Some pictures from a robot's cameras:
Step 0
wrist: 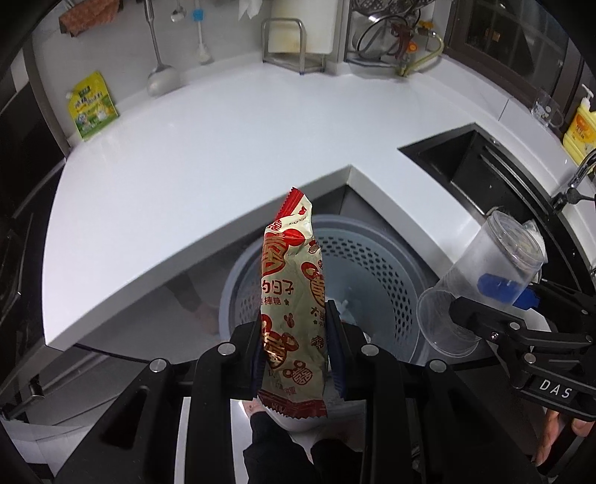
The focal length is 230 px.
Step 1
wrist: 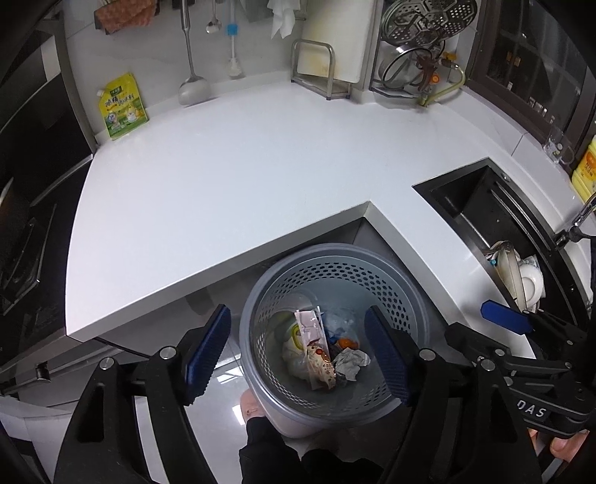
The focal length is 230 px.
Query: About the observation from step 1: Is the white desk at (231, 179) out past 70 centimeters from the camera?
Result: no
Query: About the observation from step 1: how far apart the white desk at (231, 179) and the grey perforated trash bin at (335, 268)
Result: Roughly 22.2 centimeters.
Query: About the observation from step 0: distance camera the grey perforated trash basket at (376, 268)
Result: Somewhere near 34.3 centimeters.
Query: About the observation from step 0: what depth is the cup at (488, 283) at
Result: It's about 9.3 centimeters away.
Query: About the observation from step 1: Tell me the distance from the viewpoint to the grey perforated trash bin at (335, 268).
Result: Roughly 37.9 centimeters from the viewpoint.
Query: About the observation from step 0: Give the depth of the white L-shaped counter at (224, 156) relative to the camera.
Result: 27.9 centimeters from the camera.
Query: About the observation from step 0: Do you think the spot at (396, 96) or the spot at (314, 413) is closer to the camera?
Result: Going with the spot at (314, 413).
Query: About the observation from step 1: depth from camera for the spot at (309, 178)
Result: Estimated at 33.2 centimeters.
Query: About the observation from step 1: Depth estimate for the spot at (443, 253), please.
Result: Looks like 26.8 centimeters.
